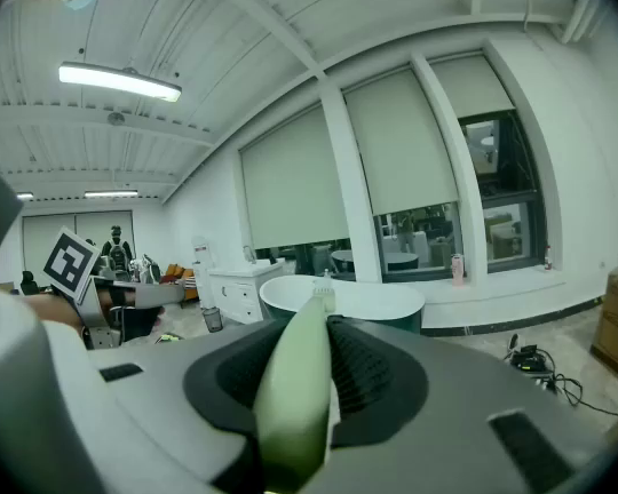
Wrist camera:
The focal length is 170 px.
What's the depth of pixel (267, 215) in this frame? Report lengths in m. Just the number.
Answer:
2.26
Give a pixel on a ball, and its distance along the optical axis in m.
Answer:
ball not found
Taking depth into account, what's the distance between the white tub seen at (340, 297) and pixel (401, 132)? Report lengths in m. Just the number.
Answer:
1.64
